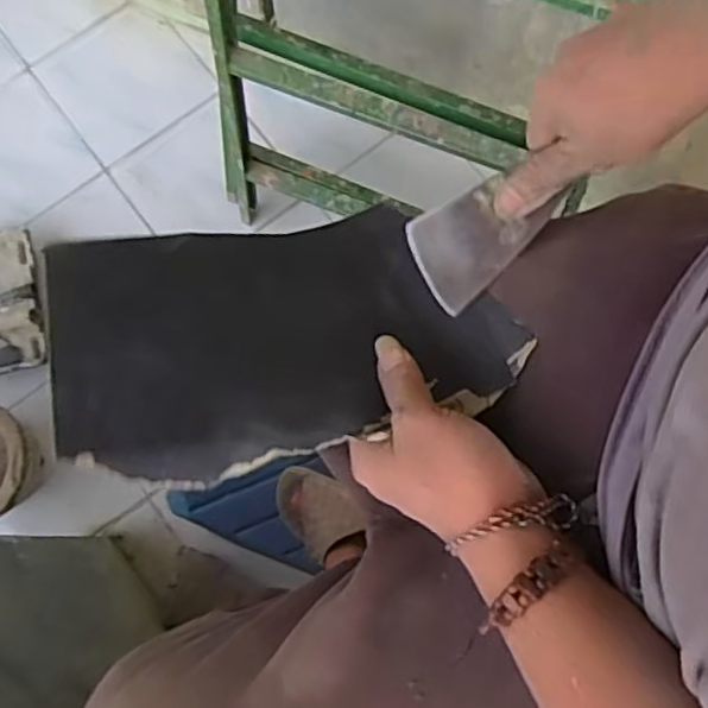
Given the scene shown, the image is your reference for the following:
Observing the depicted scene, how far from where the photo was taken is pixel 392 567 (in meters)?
0.39

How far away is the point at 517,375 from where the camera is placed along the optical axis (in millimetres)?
389

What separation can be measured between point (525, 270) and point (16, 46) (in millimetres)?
1664

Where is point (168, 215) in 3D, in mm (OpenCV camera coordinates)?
(-388, -289, 1569)

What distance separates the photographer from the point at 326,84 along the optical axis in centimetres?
101.0

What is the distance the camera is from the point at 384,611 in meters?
0.37

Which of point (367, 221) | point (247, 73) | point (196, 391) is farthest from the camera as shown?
point (247, 73)

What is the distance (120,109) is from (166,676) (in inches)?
57.32

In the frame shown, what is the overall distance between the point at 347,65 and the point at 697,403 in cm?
86.5

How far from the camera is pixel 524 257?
404mm

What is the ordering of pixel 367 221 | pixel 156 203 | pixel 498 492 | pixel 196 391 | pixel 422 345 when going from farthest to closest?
pixel 156 203
pixel 367 221
pixel 422 345
pixel 196 391
pixel 498 492

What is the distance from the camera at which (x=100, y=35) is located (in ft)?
5.50

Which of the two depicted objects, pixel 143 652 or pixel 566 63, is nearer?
pixel 566 63

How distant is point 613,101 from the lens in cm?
33.9

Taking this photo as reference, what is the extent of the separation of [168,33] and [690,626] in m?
1.71

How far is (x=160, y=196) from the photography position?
5.138ft

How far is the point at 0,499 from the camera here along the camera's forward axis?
129.7cm

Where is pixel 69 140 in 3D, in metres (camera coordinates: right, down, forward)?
(-0.600, -0.450, 1.587)

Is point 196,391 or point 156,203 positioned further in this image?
point 156,203

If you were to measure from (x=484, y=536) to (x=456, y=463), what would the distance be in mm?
33

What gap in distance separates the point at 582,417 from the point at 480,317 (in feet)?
0.27

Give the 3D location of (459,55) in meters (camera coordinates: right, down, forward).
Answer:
(0.180, -0.510, 1.285)

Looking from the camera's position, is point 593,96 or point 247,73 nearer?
point 593,96
